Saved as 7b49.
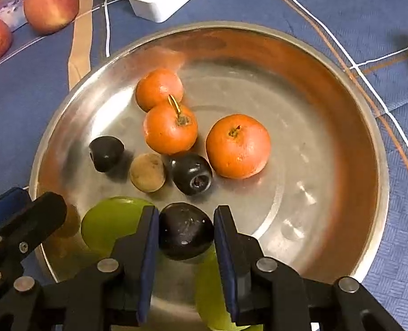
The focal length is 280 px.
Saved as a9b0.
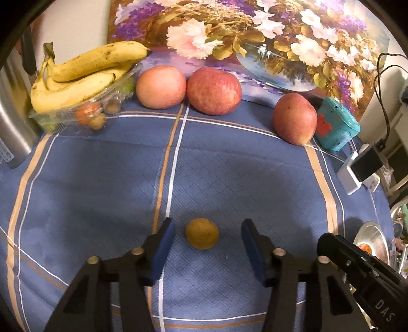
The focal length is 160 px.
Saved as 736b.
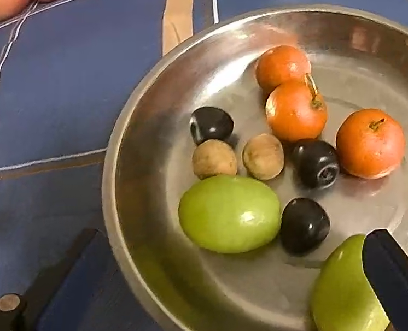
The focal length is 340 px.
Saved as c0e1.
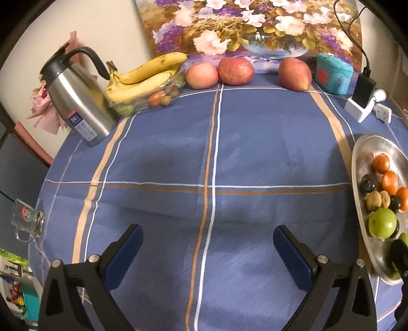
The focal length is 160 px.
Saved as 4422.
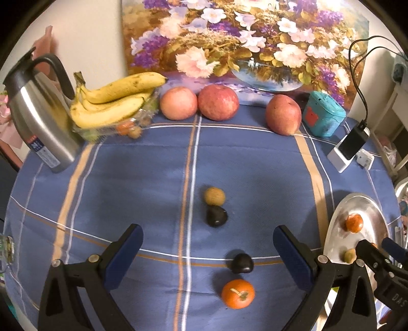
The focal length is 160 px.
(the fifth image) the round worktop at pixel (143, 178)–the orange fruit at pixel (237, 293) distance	0.201 m
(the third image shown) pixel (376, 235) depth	0.096 m
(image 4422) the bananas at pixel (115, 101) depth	0.240 m
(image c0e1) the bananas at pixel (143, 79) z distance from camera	0.293 m
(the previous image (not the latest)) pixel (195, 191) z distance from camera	0.193 m
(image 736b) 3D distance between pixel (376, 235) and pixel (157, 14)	0.267 m
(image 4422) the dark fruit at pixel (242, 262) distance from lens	0.154 m
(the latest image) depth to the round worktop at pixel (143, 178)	0.225 m
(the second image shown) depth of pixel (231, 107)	0.197 m
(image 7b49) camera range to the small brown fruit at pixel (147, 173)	0.171 m
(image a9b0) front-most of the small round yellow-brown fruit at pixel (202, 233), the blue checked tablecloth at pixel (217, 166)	the small round yellow-brown fruit
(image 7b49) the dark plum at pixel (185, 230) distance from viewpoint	0.117 m
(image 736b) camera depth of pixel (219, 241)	0.154 m
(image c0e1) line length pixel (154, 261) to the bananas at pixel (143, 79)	0.370 m
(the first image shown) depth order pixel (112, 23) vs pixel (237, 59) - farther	pixel (112, 23)
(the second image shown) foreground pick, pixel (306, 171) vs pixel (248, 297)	pixel (248, 297)
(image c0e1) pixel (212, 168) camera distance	0.204 m
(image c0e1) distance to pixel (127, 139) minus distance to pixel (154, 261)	0.125 m
